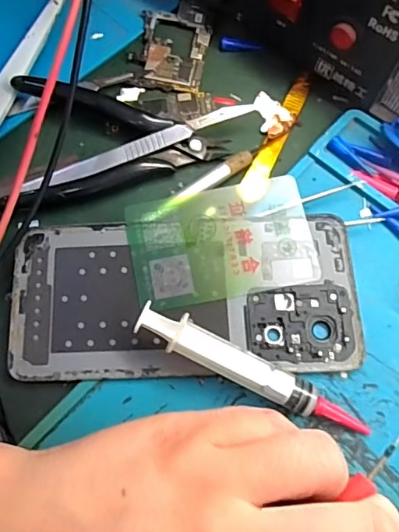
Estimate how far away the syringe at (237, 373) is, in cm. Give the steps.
Edge pixels: (144, 305), (369, 434)
Actual size ≈ 10.8 cm
Apparent size = √((369 − 144)² + (434 − 305)²) = 259 px
Focal length ≈ 490 px
Distance from the camera = focal length × actual size / apparent size = 490 × 10.8 / 259 = 20.4 cm
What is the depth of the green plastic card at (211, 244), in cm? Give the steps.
Edge pixels: (132, 263), (309, 227)
Actual size ≈ 8.7 cm
Apparent size = √((309 − 132)² + (263 − 227)²) = 181 px
Distance from the camera = focal length × actual size / apparent size = 490 × 8.7 / 181 = 23.6 cm
